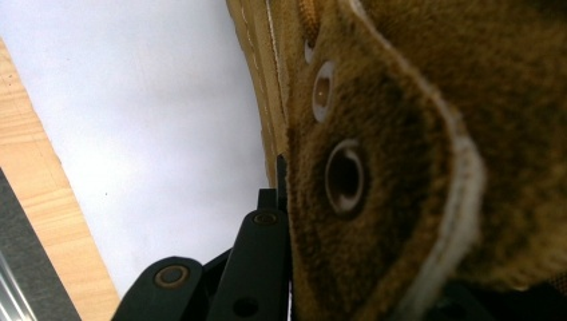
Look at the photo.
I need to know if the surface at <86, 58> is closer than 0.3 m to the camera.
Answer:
yes
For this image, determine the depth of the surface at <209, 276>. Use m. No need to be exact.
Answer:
roughly 0.07 m
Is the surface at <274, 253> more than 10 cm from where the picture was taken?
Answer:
no
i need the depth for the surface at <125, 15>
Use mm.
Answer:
roughly 155 mm
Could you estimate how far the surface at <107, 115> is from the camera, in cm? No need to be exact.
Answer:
roughly 17 cm
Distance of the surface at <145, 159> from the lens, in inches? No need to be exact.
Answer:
roughly 7 in
